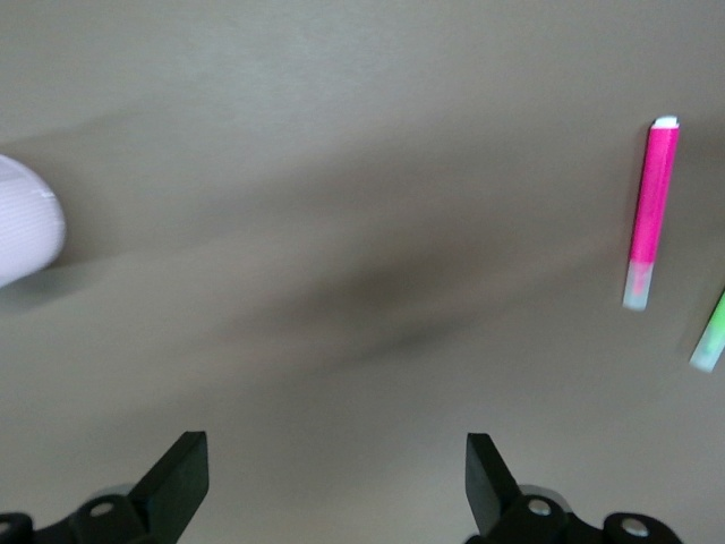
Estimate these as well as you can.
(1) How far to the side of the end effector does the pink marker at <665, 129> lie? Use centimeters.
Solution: 19.9 cm to the right.
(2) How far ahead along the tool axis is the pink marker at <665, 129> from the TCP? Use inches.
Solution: 4.9 in.
